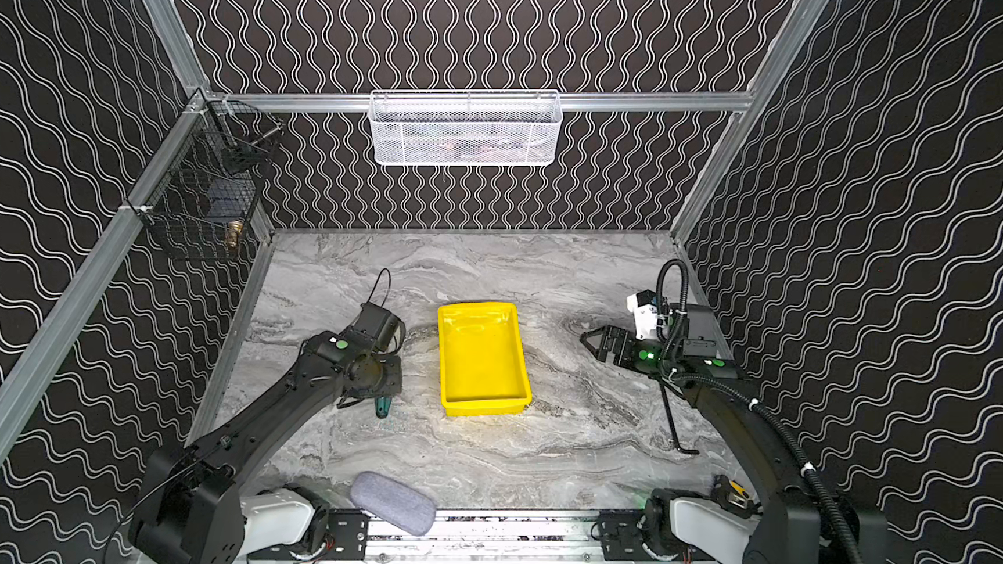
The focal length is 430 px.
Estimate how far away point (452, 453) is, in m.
0.85
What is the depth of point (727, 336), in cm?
105.9
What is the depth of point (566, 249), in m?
1.20
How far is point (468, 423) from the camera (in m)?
0.89
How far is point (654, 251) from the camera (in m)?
1.19
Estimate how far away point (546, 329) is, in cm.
103.2
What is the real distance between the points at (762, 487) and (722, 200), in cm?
81.3
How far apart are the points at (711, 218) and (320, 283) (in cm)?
103.3
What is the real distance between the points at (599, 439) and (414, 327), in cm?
46.5
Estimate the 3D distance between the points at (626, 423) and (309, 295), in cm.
79.2
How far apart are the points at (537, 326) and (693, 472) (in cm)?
41.8
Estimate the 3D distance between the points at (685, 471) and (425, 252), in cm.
76.7
